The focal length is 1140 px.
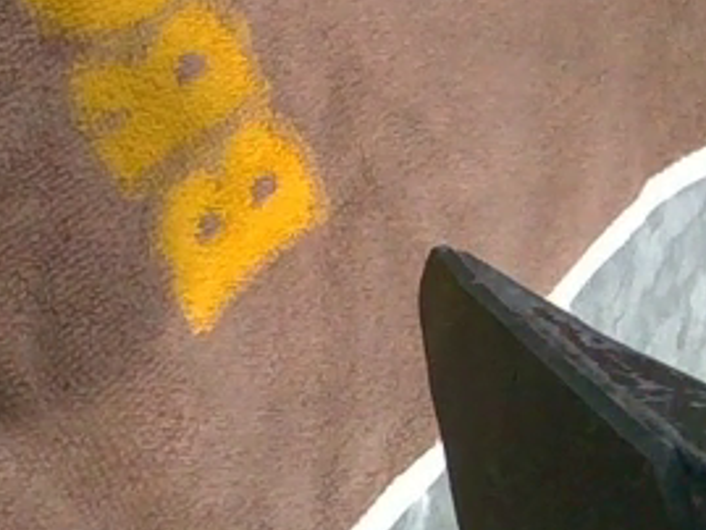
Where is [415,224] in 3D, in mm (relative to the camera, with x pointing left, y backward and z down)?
(-11, -221, -8)

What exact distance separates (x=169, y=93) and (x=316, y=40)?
1.37 inches

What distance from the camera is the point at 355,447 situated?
211 millimetres

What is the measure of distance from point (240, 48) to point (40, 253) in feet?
0.171

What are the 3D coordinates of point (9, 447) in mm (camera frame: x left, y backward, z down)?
(49, -160, 26)

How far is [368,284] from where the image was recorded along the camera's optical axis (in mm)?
212

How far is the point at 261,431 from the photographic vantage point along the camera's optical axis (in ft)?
0.635

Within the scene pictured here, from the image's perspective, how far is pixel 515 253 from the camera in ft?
0.796

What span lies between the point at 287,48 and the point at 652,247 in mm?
138

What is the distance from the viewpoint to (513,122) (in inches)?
9.47

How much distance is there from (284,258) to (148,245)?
0.029 metres

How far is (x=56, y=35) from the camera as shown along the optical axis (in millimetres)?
164

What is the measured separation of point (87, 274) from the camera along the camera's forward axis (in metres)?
0.169

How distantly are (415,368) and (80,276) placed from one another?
0.077 metres

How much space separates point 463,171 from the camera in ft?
0.756

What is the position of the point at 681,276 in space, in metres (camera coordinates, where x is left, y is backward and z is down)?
(-0.083, -0.312, 0.002)

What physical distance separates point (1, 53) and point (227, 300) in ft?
0.185

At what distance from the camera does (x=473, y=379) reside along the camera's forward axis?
0.131 metres
